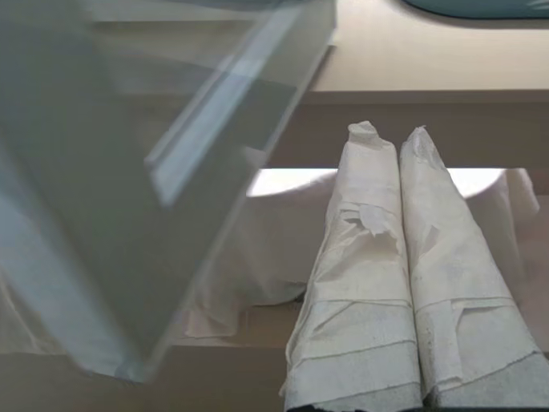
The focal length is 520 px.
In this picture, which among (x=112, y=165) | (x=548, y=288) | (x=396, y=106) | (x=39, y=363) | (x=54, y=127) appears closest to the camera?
(x=54, y=127)

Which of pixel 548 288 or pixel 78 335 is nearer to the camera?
pixel 78 335

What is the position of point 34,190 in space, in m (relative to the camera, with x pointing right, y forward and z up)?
(-0.080, 0.189, 0.005)

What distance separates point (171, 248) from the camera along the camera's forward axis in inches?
10.70

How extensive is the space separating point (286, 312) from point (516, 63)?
566mm

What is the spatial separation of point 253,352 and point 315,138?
483mm

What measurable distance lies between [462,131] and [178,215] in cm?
31.4

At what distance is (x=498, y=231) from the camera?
73.2cm

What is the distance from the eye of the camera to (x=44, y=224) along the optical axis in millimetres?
198

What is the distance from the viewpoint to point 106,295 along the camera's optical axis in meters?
0.230

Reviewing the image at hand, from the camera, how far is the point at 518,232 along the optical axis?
94.7cm

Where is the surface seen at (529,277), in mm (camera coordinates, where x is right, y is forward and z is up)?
(448, 870, -127)

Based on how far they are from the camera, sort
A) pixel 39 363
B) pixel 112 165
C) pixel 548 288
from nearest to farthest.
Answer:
1. pixel 112 165
2. pixel 548 288
3. pixel 39 363

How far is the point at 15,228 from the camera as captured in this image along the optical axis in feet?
0.657

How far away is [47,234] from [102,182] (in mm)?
30

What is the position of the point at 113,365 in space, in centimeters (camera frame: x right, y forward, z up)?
(-7.4, 26.1, -7.5)

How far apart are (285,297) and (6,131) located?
72.9 centimetres

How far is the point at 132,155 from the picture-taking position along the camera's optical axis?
0.772ft

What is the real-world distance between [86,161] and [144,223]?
4.7cm

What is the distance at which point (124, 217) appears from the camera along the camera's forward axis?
0.768ft

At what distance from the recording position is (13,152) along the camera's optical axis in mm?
179

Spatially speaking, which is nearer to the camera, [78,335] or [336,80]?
[78,335]

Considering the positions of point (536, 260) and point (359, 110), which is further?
point (536, 260)
